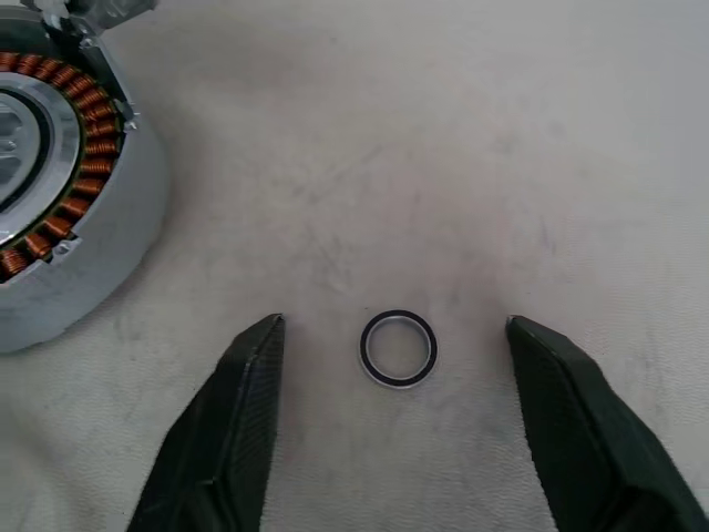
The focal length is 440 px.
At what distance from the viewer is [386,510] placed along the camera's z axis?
0.091 metres

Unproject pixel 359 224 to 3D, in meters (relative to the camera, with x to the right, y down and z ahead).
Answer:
(0.003, -0.010, 0.122)

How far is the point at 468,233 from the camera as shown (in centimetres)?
12.1

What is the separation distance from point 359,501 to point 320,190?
0.080 m

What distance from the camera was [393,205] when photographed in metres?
0.125

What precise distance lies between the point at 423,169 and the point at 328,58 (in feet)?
0.183

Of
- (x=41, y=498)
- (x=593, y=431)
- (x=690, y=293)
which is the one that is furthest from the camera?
(x=690, y=293)

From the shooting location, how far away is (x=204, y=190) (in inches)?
4.95

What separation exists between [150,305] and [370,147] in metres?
0.077

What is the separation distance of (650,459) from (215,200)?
0.113 meters

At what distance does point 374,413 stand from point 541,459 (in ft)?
0.115

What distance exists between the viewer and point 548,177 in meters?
0.130

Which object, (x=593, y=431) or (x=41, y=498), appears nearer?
(x=593, y=431)

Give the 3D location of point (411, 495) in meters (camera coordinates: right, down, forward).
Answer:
(0.013, 0.050, 0.092)

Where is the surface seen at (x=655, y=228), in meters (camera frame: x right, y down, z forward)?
(0.086, -0.009, 0.122)

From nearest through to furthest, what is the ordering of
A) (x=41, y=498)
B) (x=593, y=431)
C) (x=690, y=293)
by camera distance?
1. (x=593, y=431)
2. (x=41, y=498)
3. (x=690, y=293)

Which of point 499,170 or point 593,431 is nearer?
point 593,431

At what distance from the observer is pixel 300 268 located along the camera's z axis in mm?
116

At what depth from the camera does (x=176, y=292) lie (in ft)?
0.366

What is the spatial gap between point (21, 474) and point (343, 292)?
8.2 cm

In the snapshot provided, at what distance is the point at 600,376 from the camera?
0.251 ft

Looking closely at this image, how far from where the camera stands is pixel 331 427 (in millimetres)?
98

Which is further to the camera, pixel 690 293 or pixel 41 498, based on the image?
pixel 690 293
